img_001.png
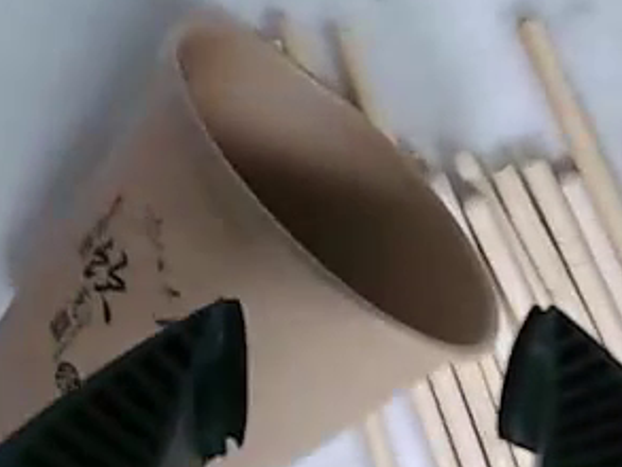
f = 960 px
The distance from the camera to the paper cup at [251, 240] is 5.8 in.
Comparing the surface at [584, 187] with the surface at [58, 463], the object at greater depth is the surface at [584, 187].
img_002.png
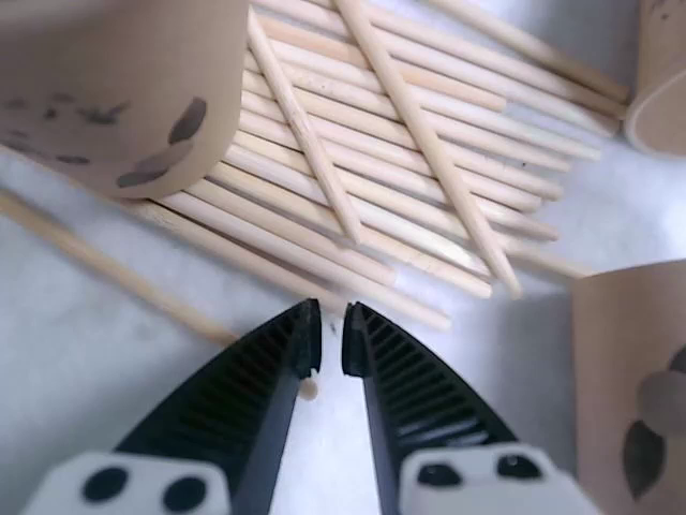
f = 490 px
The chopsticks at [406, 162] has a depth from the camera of 6.1 in.
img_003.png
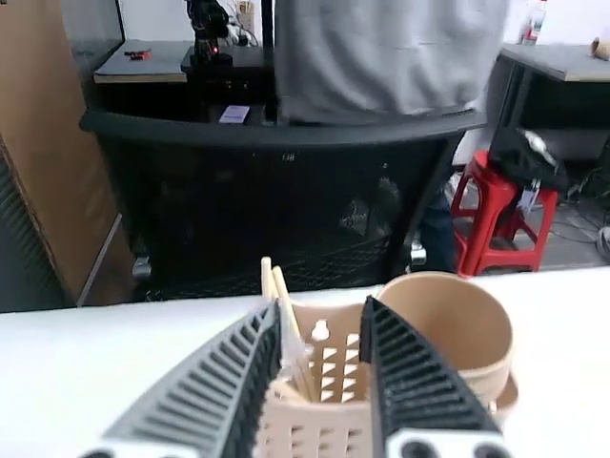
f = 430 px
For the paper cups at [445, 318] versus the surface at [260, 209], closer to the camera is the paper cups at [445, 318].
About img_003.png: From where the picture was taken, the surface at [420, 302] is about 10.5 in away.
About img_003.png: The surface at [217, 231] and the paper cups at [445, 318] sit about 15.8 in from each other.
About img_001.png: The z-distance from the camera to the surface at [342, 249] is 8.1 in.
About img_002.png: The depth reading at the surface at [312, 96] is 6.1 in.
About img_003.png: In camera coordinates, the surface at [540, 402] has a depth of 14.2 in.
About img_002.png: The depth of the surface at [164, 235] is 5.9 in.
